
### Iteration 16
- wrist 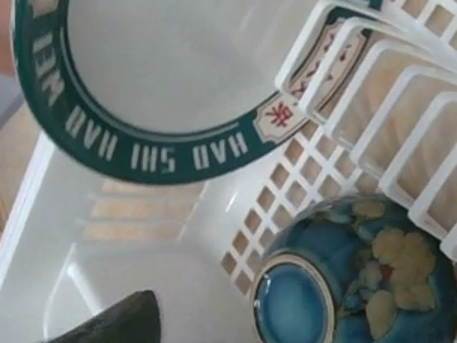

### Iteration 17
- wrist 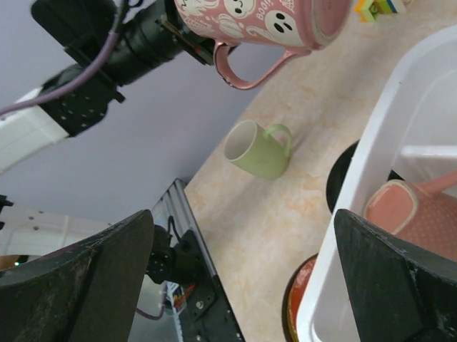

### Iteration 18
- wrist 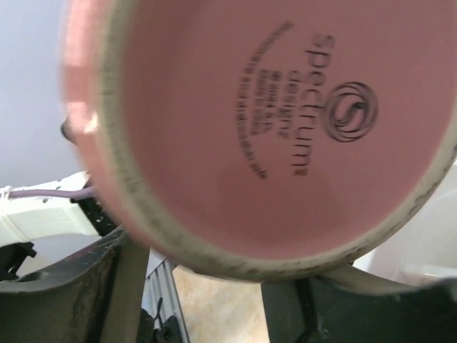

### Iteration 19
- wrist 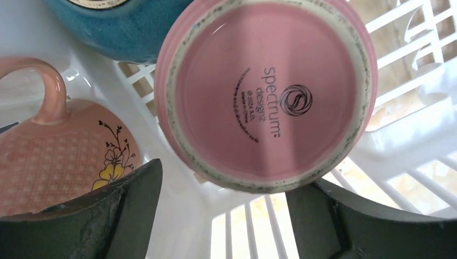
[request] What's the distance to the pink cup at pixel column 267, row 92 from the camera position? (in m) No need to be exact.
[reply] Around 0.08 m.
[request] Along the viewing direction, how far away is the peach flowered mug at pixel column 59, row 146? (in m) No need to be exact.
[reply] Roughly 0.13 m.
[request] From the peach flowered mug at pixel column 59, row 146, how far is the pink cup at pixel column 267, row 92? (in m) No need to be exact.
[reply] 0.12 m
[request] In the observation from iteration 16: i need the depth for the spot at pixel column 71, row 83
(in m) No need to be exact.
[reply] Roughly 0.33 m.
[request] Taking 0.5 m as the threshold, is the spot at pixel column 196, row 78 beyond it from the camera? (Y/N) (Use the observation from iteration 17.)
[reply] Y
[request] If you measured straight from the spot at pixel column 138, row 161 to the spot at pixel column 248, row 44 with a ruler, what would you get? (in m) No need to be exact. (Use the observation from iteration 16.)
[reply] About 0.09 m, straight-line.
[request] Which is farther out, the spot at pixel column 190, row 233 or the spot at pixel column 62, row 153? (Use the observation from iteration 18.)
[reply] The spot at pixel column 62, row 153 is further.
